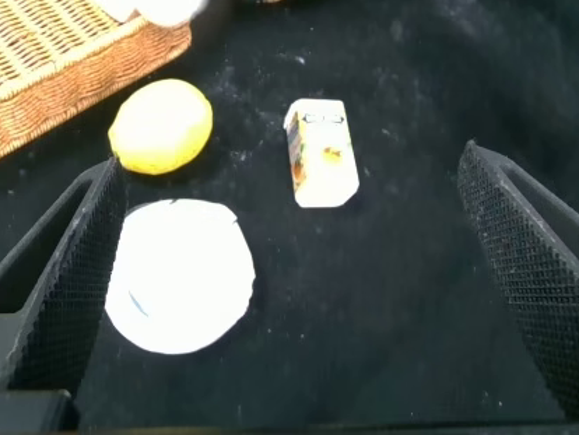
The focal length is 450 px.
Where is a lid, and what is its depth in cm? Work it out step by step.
Location: (178, 274)
Endpoints: (167, 353), (198, 200)
Apparent size = sqrt((198 - 167)**2 + (353 - 200)**2) = 156 px
Physical size ~ 10.5 cm
Distance from the camera = focal length * physical size / apparent size = 450 * 10.5 / 156 = 30.3 cm
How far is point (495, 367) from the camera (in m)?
0.346
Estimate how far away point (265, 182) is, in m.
0.375
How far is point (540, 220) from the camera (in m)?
0.090
